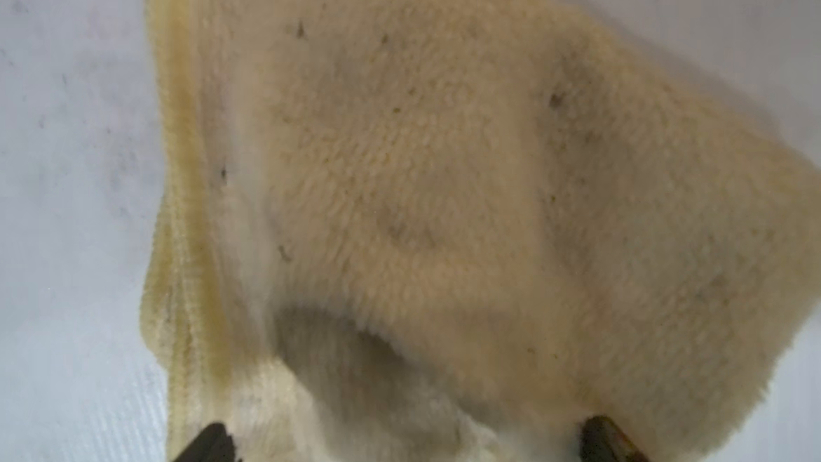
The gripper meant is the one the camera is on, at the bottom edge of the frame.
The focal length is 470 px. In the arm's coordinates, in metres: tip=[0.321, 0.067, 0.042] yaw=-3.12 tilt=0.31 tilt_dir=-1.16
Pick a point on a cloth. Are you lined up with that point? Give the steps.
Cloth: pixel (441, 150)
Spot straight below the gripper: (397, 452)
Offset right in the picture ≈ 0.007 m
Offset up in the picture ≈ 0.058 m
Picture right, in the arm's axes = (cos(yaw), sin(yaw)) = (cos(-3.12), sin(-3.12)) = (-1.000, -0.022)
Picture up, in the arm's axes = (-sin(yaw), cos(yaw)) = (0.022, -1.000)
Move = offset right × picture right + offset up × picture up = 0.007 × (-1.000, -0.022) + 0.058 × (0.022, -1.000) = (-0.006, -0.058) m
Target = tip + move = (0.321, 0.067) + (-0.006, -0.058) = (0.315, 0.009) m
Distance to move = √((-0.006)² + (-0.058)²) = 0.058 m
Lined up (within 0.02 m)? 0.058 ≥ 0.02, so no
